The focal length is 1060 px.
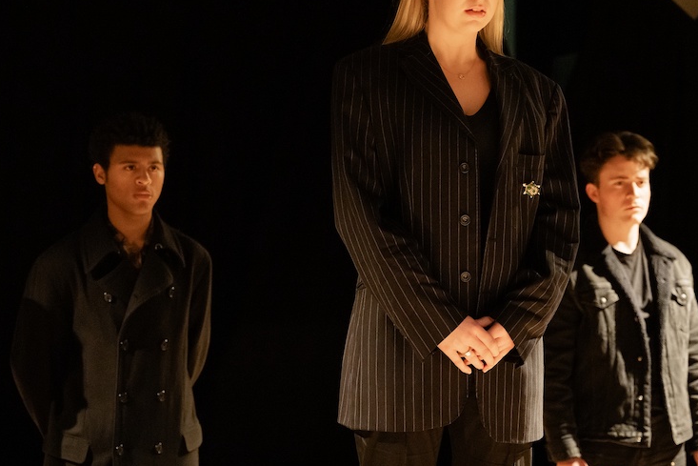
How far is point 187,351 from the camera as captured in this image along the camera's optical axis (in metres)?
3.45

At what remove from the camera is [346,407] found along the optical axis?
2109mm

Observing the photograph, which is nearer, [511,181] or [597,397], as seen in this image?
[511,181]

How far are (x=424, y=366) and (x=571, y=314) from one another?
1274 millimetres

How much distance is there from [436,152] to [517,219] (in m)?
0.21

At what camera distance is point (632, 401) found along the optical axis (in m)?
3.09

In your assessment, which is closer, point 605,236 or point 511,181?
point 511,181

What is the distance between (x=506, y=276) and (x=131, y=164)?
163 cm

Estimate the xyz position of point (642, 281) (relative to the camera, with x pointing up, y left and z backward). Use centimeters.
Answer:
(-15, -91, -326)

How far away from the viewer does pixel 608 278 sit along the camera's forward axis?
319cm

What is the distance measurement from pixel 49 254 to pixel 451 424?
1.67 metres

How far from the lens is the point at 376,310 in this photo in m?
2.08

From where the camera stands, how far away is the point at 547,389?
3.10 m

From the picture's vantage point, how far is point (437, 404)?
202cm

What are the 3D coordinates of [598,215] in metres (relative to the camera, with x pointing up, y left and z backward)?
(0.05, -0.80, -3.38)

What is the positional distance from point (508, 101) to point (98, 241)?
161cm

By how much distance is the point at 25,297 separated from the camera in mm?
3231

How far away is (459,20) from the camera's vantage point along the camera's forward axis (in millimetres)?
2137

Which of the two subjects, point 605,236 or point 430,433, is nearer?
point 430,433

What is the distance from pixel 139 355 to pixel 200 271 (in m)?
0.38

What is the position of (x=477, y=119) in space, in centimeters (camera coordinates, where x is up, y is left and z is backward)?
(23, -26, -213)
